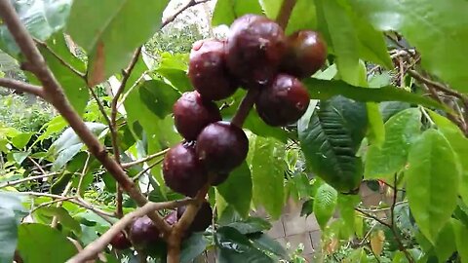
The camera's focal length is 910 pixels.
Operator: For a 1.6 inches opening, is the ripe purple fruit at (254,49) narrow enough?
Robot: Yes
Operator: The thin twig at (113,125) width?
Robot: 0.1 inches
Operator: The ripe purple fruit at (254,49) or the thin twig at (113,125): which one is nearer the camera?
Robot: The ripe purple fruit
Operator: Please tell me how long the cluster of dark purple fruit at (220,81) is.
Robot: 4.3 inches
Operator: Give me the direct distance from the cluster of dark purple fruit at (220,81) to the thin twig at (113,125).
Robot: 2.7 inches
